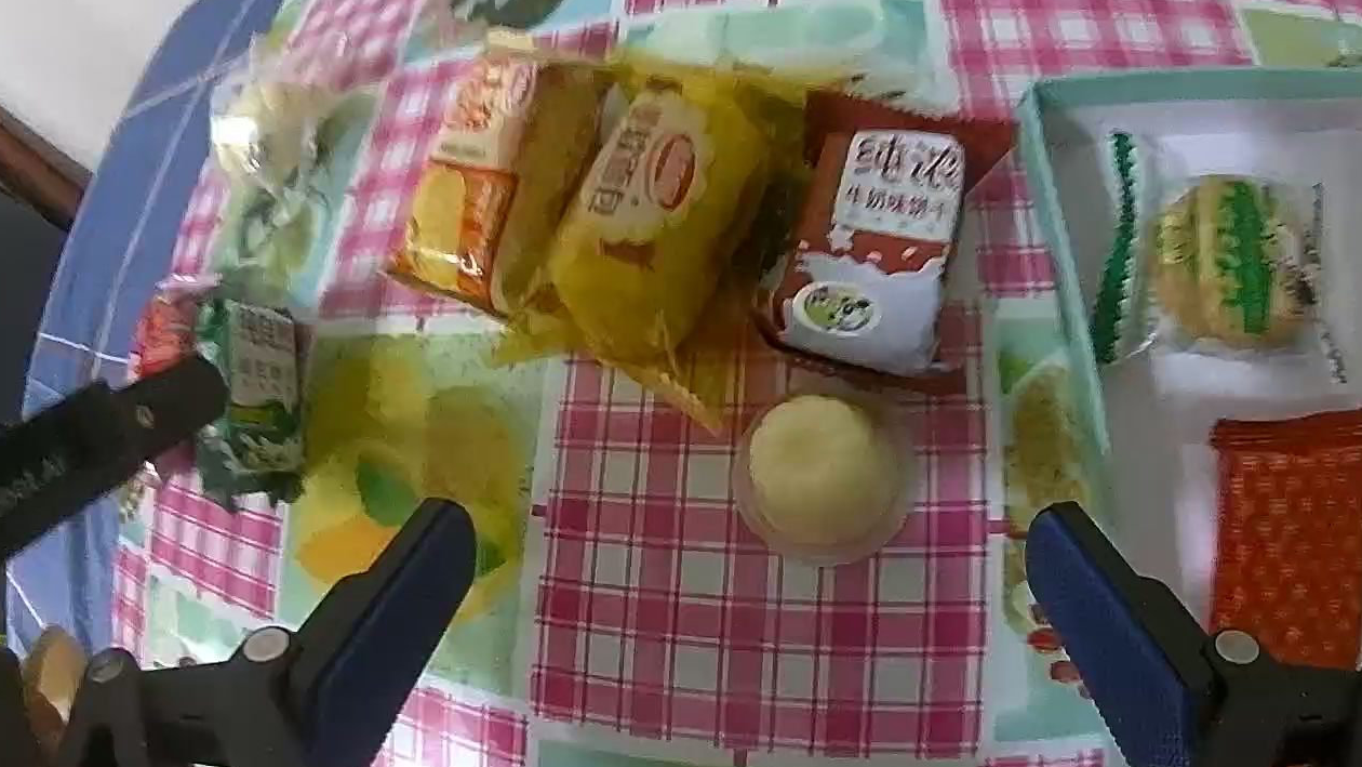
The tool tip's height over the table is 0.043 m.
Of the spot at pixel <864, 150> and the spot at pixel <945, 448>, the spot at pixel <945, 448> is lower.
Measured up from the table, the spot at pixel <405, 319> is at 0.000 m.
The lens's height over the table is 0.174 m.
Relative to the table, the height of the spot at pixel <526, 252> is 0.017 m.
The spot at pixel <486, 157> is 0.032 m above the table.
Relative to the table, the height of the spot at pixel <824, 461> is 0.034 m.
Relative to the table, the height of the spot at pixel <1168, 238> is 0.020 m.
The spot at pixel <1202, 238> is 0.021 m above the table.
